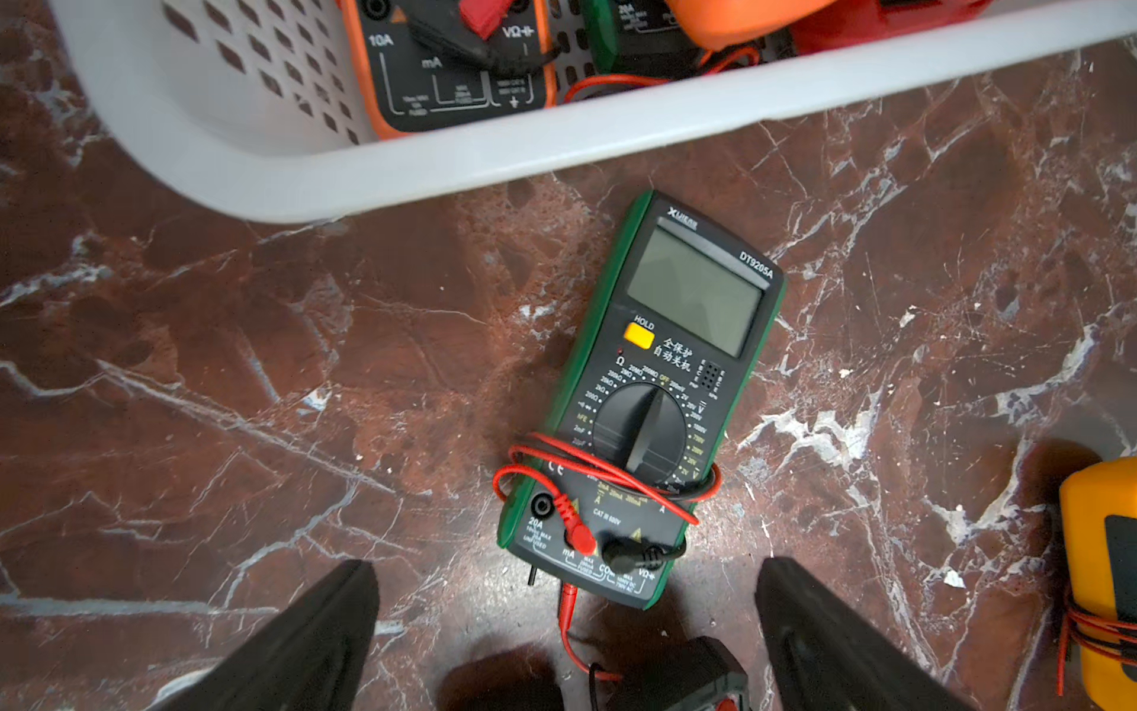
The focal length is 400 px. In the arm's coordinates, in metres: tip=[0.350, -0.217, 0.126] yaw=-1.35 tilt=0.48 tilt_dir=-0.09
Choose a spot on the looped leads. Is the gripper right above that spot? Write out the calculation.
Looped leads: pixel (591, 461)
Going straight down, the gripper lands at: (538, 479)
Gap right in the image ~ 0.022 m
Gap up in the image ~ 0.006 m
Image right, in the arm's axes = (cos(yaw), sin(yaw)) = (cos(-1.35), sin(-1.35)) = (0.219, -0.976)
Image up, in the arm's axes = (-sin(yaw), cos(yaw)) = (0.976, 0.219)
Move = gap right * image right + gap up * image up = 0.022 * (0.219, -0.976) + 0.006 * (0.976, 0.219) = (0.011, -0.020) m
New position = tip + move = (0.350, -0.217) + (0.011, -0.020) = (0.361, -0.237) m
Length of the move = sqrt(0.011**2 + (-0.020)**2) = 0.023 m
Lined up (within 0.02 m)? 0.023 >= 0.02, so no
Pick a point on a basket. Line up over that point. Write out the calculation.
Basket: pixel (614, 132)
Going straight down, the gripper lands at: (538, 479)
Gap right in the image ~ 0.015 m
Gap up in the image ~ 0.102 m
Image right, in the arm's axes = (cos(yaw), sin(yaw)) = (cos(-1.35), sin(-1.35)) = (0.219, -0.976)
Image up, in the arm's axes = (-sin(yaw), cos(yaw)) = (0.976, 0.219)
Move = gap right * image right + gap up * image up = 0.015 * (0.219, -0.976) + 0.102 * (0.976, 0.219) = (0.103, 0.008) m
New position = tip + move = (0.350, -0.217) + (0.103, 0.008) = (0.453, -0.209) m
Length of the move = sqrt(0.103**2 + 0.008**2) = 0.103 m
Lined up before moving (within 0.02 m)? 0.103 >= 0.02, so no
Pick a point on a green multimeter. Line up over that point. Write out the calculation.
Green multimeter: pixel (646, 400)
Going straight down, the gripper lands at: (538, 479)
Gap right in the image ~ 0.050 m
Gap up in the image ~ 0.029 m
Image right, in the arm's axes = (cos(yaw), sin(yaw)) = (cos(-1.35), sin(-1.35)) = (0.219, -0.976)
Image up, in the arm's axes = (-sin(yaw), cos(yaw)) = (0.976, 0.219)
Move = gap right * image right + gap up * image up = 0.050 * (0.219, -0.976) + 0.029 * (0.976, 0.219) = (0.039, -0.042) m
New position = tip + move = (0.350, -0.217) + (0.039, -0.042) = (0.389, -0.259) m
Length of the move = sqrt(0.039**2 + (-0.042)**2) = 0.057 m
Lined up before moving (within 0.02 m)? 0.057 >= 0.02, so no
